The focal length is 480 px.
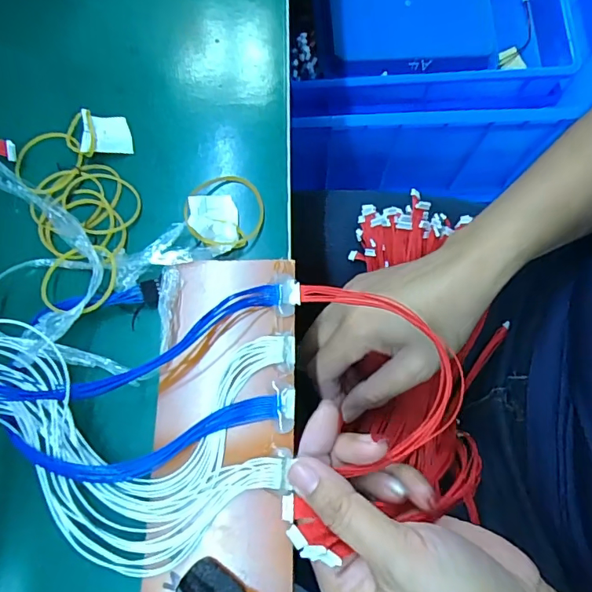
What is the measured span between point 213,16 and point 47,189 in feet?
0.960

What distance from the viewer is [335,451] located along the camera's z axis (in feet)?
0.809

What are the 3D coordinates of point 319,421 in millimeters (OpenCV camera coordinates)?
(12, 64, 245)

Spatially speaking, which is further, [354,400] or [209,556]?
[354,400]

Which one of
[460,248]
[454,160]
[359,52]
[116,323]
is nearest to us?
[116,323]

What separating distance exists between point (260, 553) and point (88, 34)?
0.521 metres

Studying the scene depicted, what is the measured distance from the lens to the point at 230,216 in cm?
29.2

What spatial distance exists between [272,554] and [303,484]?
0.038m

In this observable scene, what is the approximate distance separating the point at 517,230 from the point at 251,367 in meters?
0.190

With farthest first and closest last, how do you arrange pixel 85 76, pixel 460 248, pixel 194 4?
pixel 85 76 > pixel 194 4 > pixel 460 248

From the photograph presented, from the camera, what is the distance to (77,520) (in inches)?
9.54

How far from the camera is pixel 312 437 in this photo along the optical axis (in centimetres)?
24.3

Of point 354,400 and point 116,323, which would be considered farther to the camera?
point 354,400

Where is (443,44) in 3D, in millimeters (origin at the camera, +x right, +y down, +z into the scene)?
(281, -479, 918)

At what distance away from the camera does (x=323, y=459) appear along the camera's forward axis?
0.244 metres

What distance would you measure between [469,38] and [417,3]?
0.421ft

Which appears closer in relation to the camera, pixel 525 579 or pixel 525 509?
pixel 525 579

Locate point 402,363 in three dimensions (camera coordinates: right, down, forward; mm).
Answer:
(66, 42, 301)

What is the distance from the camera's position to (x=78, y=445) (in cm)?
24.4

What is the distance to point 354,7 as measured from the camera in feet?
2.802

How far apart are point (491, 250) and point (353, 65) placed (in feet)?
1.670

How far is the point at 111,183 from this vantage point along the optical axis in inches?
11.91

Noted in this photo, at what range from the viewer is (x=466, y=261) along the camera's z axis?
302mm
